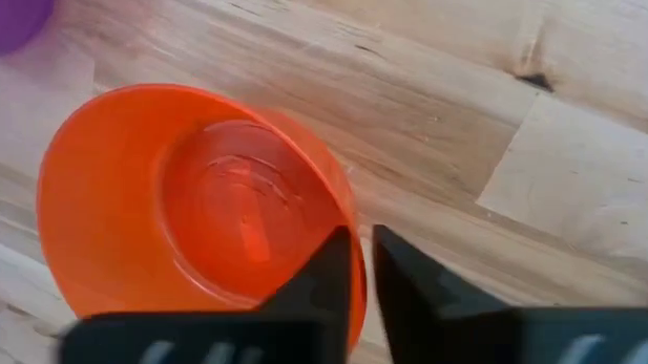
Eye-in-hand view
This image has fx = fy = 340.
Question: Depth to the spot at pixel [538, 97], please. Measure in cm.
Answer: I'd estimate 11.5 centimetres.

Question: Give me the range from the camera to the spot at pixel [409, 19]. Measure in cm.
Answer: Roughly 11.8 centimetres.

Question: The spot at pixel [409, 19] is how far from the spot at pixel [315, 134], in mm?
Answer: Just about 54 millimetres.

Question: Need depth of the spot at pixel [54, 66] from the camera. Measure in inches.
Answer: Close to 6.2 inches.

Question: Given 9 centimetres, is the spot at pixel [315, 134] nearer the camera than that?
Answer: nope

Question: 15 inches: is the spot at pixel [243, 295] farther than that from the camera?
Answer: nope

